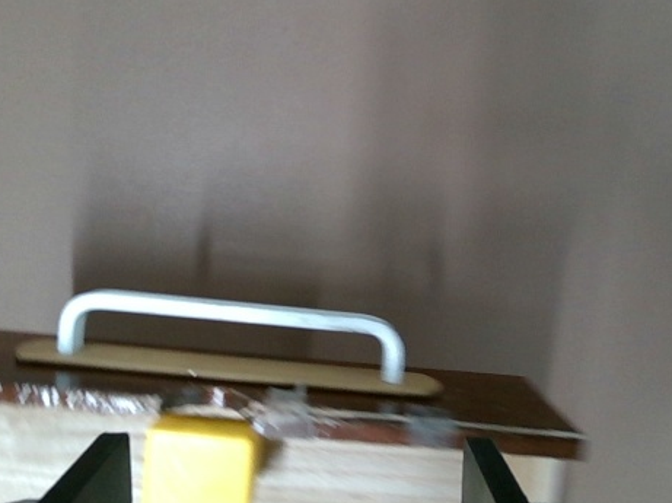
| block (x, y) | (200,476) |
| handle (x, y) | (228,315) |
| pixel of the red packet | Can't see any red packet |
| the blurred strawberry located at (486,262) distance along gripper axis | Not in view |
